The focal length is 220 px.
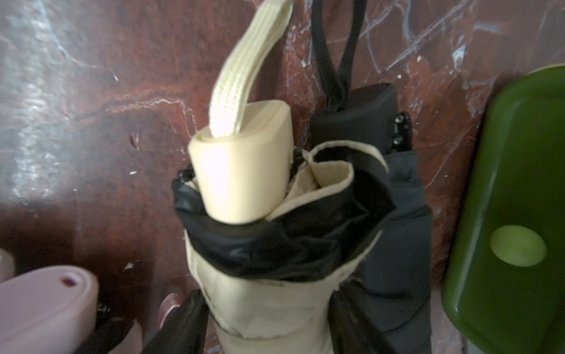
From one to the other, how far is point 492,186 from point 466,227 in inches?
1.44

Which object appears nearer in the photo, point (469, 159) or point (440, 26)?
point (440, 26)

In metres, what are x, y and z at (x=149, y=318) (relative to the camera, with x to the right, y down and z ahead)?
(-0.072, 0.072, 0.114)

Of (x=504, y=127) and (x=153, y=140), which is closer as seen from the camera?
(x=153, y=140)

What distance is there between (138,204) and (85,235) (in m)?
0.03

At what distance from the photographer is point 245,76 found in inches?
2.37

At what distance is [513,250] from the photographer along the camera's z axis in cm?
14.9

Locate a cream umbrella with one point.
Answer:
(259, 315)

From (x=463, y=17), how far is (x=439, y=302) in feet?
0.75

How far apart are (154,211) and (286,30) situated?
99 mm

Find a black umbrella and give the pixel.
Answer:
(396, 247)

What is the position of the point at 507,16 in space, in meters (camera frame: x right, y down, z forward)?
(0.143, -0.095, 0.149)

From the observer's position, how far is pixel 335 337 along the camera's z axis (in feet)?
0.28

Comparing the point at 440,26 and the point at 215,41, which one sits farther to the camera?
the point at 440,26

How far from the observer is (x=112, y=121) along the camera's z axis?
82 mm

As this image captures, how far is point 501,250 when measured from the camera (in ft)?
0.51

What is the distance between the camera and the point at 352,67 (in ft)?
0.38

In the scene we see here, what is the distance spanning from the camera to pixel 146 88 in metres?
0.08

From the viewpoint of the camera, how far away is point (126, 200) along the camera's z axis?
0.303ft
